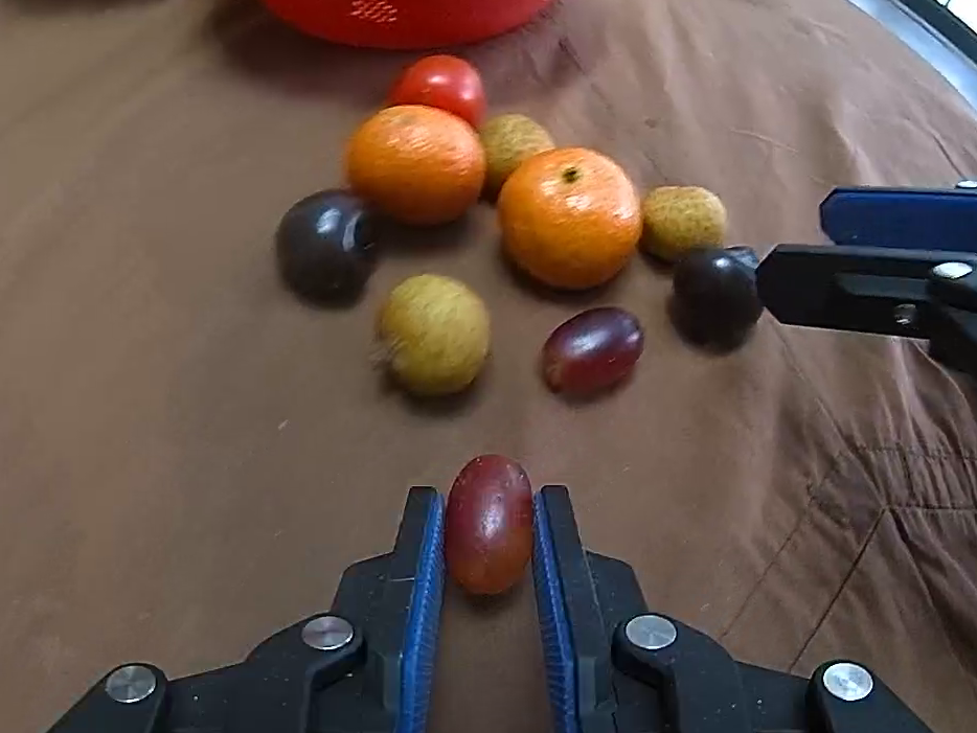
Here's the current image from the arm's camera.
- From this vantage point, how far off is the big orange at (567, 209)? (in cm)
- Roughly 16.1 cm.
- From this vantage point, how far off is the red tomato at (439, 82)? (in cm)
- Roughly 19.3 cm.
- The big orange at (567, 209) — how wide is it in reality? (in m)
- Looks like 0.037 m.
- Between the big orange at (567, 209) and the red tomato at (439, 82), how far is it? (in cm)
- approx 6.8 cm
